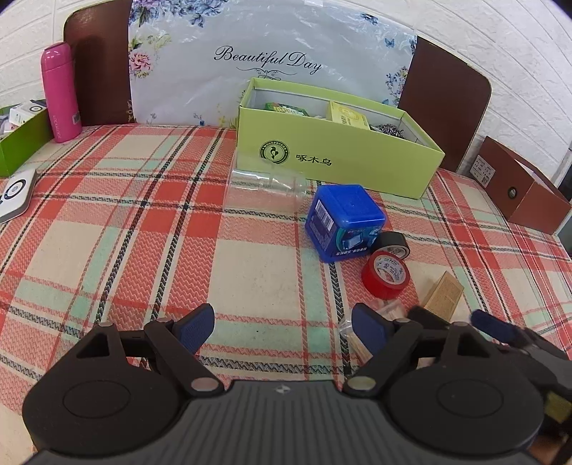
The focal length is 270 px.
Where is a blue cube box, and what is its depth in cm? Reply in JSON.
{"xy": [345, 222], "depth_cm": 21.7}
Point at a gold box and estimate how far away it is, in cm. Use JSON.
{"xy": [443, 295], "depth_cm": 22.1}
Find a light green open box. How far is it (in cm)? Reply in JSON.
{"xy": [336, 157], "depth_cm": 31.7}
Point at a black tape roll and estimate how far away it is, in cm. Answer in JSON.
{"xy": [395, 243], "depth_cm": 25.3}
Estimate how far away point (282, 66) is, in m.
0.360
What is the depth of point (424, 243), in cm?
30.8
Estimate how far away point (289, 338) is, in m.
0.197
